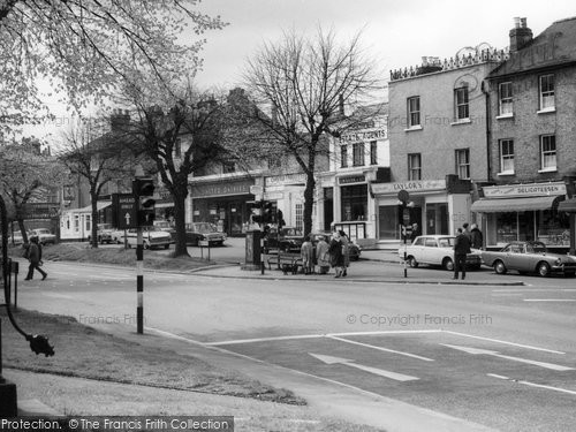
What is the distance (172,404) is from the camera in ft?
25.8

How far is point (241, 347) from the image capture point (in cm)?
1472

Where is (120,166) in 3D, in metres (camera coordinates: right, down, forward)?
(-10.41, -3.08, 50.24)

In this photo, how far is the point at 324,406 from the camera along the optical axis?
28.7 ft

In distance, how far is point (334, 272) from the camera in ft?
118

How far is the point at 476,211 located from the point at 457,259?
13117 millimetres

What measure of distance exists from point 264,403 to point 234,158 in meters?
33.6

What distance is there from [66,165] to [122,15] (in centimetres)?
4272

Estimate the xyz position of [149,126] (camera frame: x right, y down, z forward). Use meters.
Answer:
(-6.87, -4.45, 40.05)

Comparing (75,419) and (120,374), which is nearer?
(75,419)

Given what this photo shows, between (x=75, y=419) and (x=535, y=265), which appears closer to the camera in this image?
(x=75, y=419)

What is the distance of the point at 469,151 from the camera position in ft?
145

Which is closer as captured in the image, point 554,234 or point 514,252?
point 514,252

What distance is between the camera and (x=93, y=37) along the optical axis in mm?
16384

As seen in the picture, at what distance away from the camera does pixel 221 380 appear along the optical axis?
31.9ft

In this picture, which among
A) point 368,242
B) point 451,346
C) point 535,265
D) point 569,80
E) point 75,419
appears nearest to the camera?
point 75,419

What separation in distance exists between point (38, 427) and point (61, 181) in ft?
180

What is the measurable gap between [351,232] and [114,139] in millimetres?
16032

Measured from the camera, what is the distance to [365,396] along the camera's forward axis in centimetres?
950

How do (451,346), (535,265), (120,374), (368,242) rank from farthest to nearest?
(368,242) > (535,265) > (451,346) > (120,374)

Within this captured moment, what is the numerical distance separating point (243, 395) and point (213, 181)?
57583mm

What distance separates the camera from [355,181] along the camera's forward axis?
51.1m

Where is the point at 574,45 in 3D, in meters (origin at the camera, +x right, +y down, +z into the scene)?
(14.08, -8.39, 40.39)
